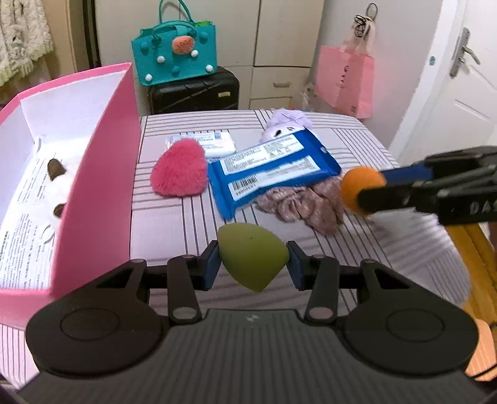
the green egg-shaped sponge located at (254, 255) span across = 4.5 centimeters.
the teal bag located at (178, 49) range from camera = 63.1 centimeters.
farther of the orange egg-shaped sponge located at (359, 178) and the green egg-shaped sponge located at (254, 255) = The orange egg-shaped sponge.
